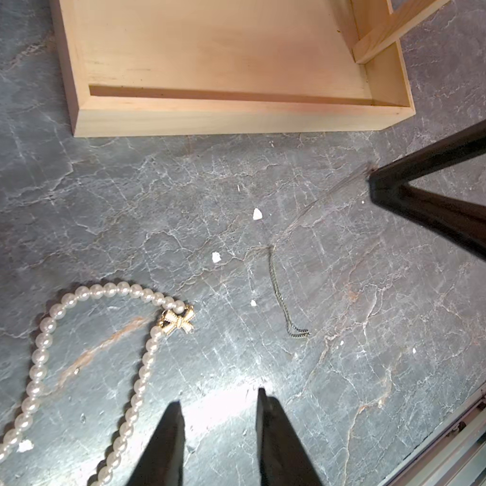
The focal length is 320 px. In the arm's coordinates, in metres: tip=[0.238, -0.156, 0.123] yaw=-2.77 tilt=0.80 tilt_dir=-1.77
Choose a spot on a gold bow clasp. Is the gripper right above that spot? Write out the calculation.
Gold bow clasp: pixel (171, 321)
Going straight down, the gripper lands at: (132, 355)
Offset right in the picture ≈ 0.022 m
Offset up in the picture ≈ 0.017 m
Picture right, in the arm's axes = (cos(yaw), sin(yaw)) = (cos(-2.77), sin(-2.77)) = (-0.932, -0.363)
Picture up, in the arm's axes = (-sin(yaw), cos(yaw)) = (0.363, -0.932)
Move = offset right × picture right + offset up × picture up = 0.022 × (-0.932, -0.363) + 0.017 × (0.363, -0.932) = (-0.014, -0.024) m
New position = tip + move = (0.238, -0.156) + (-0.014, -0.024) = (0.224, -0.180) m
Distance to move = √((-0.014)² + (-0.024)²) = 0.028 m
Lined up (within 0.02 m)? 0.028 ≥ 0.02, so no
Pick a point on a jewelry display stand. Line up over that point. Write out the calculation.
Jewelry display stand: pixel (206, 41)
Going straight down, the gripper lands at: (132, 355)
Offset right in the picture ≈ 0.044 m
Offset up in the picture ≈ 0.210 m
Picture right, in the arm's axes = (cos(yaw), sin(yaw)) = (cos(-2.77), sin(-2.77)) = (-0.932, -0.363)
Picture up, in the arm's axes = (-sin(yaw), cos(yaw)) = (0.363, -0.932)
Move = offset right × picture right + offset up × picture up = 0.044 × (-0.932, -0.363) + 0.210 × (0.363, -0.932) = (0.035, -0.212) m
New position = tip + move = (0.238, -0.156) + (0.035, -0.212) = (0.273, -0.368) m
Distance to move = √(0.035² + (-0.212)²) = 0.215 m
Lined up before the move (within 0.02 m)? 0.215 ≥ 0.02, so no
